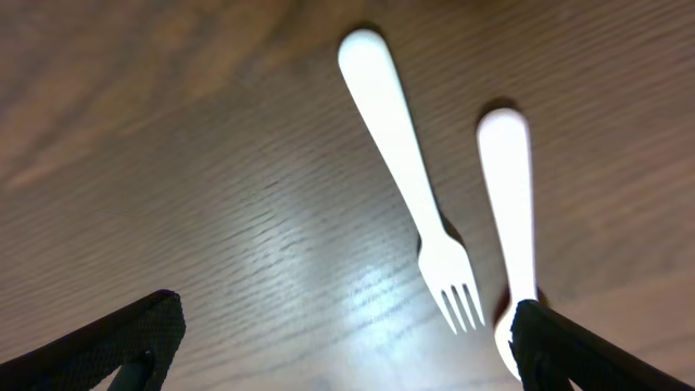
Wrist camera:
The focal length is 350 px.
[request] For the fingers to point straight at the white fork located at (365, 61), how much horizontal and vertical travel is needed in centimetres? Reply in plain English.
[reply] In its own frame, the gripper should go toward the white fork located at (365, 61) by 0.9cm to the right and 6.0cm up.
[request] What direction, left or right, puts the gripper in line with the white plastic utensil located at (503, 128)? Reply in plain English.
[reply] Relative to the end effector, the white plastic utensil located at (503, 128) falls on the right.
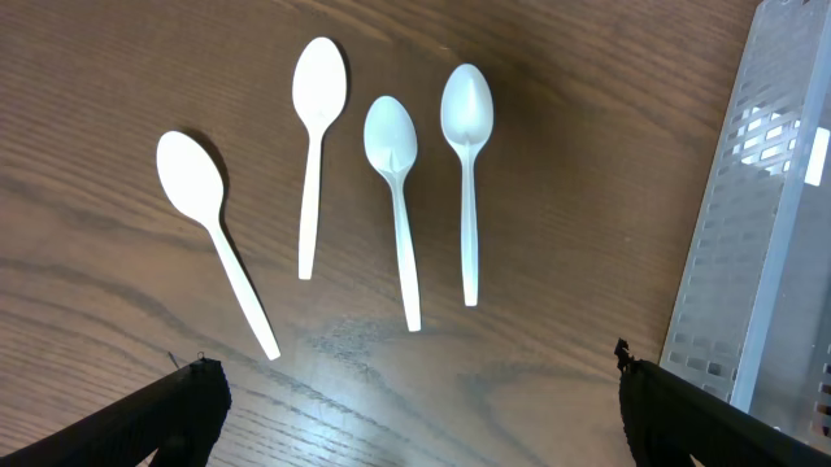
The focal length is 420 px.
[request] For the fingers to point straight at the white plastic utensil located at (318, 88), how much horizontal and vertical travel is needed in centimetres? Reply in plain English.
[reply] In its own frame, the gripper should go toward the white plastic utensil located at (318, 88) by 7.1cm to the left and 3.4cm up.
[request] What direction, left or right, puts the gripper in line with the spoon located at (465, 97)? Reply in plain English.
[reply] Relative to the end effector, the spoon located at (465, 97) falls on the right.
